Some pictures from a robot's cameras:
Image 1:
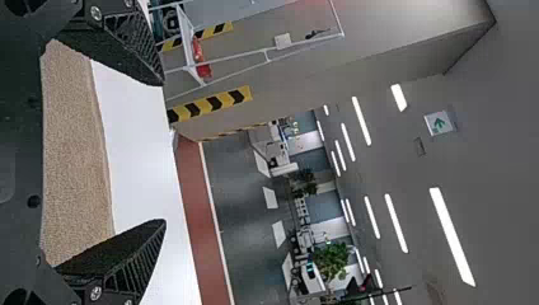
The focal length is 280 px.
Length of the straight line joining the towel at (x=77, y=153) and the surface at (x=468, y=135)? around 3.23 metres
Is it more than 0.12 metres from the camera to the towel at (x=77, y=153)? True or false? true
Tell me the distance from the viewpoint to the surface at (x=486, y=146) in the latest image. around 2.49 metres
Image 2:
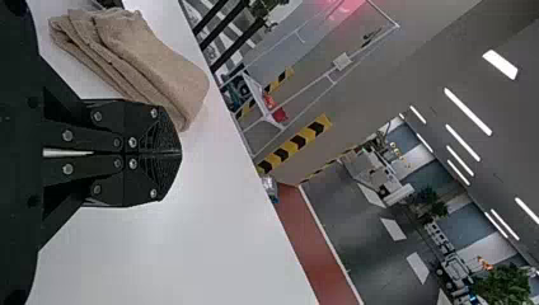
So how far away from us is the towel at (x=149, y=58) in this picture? around 0.43 metres
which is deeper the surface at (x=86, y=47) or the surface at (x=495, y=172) the surface at (x=495, y=172)
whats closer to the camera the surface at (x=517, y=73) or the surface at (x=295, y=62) the surface at (x=295, y=62)
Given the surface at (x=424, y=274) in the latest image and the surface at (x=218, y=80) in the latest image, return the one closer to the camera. the surface at (x=218, y=80) in the latest image
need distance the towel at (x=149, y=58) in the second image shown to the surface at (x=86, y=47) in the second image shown around 0.09 metres
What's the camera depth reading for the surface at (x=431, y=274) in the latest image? around 6.83 metres
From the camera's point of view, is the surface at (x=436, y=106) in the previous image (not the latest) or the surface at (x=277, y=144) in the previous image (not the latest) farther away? the surface at (x=277, y=144) in the previous image (not the latest)
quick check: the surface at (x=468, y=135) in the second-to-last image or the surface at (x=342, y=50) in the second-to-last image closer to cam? the surface at (x=342, y=50) in the second-to-last image
